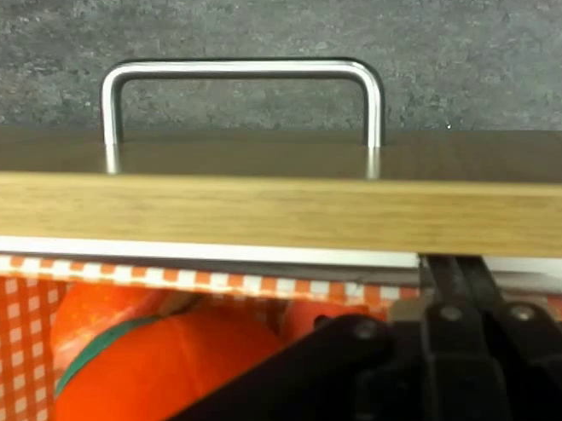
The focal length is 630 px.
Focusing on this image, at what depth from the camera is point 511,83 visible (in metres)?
0.90

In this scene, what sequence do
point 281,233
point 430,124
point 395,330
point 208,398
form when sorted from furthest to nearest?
point 430,124 > point 281,233 > point 395,330 > point 208,398

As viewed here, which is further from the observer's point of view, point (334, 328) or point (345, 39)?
point (345, 39)

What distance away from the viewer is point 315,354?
112mm

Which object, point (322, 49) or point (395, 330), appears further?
point (322, 49)

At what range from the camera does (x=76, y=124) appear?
1105 millimetres

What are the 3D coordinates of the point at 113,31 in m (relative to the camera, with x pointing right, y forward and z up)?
(-0.272, 1.052, 0.294)

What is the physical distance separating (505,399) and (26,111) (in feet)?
3.78

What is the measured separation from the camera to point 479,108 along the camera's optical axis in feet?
3.03

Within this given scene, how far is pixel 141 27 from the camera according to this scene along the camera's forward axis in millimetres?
1037

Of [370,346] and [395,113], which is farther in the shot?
[395,113]

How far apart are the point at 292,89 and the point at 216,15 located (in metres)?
0.17

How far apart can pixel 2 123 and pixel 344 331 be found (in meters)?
1.15

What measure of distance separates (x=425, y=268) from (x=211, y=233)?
56mm

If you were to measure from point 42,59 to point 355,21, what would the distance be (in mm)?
538

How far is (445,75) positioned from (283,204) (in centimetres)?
83.0

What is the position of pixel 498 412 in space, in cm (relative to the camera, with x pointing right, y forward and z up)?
(3.2, 8.9, -2.9)

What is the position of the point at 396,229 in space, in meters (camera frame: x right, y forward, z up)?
(0.029, 0.153, -0.005)

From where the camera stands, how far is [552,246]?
0.14 m

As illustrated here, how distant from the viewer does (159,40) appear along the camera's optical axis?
1034 mm

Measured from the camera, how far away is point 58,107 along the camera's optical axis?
3.631ft

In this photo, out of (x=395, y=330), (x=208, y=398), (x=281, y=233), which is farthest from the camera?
(x=281, y=233)

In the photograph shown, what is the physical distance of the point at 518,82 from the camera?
90.1 centimetres
